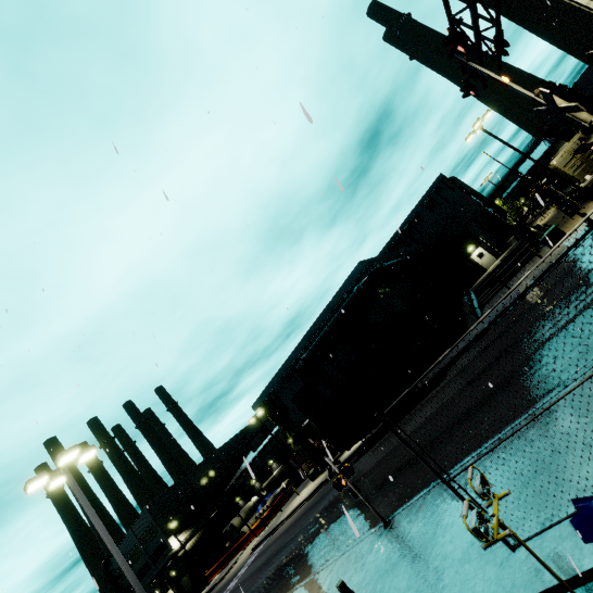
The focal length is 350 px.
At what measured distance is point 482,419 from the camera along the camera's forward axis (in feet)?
40.9

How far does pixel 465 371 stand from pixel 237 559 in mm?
43122

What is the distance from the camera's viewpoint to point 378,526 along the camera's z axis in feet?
40.5

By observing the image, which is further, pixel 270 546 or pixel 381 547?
pixel 270 546

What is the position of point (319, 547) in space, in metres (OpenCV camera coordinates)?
(1.22, 12.54, 17.94)

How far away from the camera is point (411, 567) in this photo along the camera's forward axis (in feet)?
28.0

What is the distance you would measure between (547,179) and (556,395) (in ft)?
106

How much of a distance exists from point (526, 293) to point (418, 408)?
10.1 m

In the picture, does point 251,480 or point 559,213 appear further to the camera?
point 251,480

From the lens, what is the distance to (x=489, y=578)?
6105 mm

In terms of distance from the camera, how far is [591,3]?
574 cm

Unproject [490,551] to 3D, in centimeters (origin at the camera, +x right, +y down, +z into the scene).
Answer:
(363, 473, 659)

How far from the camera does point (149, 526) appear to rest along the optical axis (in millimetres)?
59116

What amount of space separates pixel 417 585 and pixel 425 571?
0.33 metres

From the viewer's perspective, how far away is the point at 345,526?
666 inches

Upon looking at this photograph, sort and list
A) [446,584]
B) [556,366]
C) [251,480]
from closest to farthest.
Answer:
[446,584] < [556,366] < [251,480]

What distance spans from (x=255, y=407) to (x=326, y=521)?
20948mm

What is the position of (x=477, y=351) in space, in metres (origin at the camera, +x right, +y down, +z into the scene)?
(11.28, 3.36, 21.44)

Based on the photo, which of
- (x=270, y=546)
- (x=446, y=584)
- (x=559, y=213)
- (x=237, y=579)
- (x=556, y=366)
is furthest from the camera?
(x=559, y=213)

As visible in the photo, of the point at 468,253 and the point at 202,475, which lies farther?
the point at 202,475

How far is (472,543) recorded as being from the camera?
7196 millimetres

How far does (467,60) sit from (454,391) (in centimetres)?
1571

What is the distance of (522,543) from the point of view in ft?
15.0
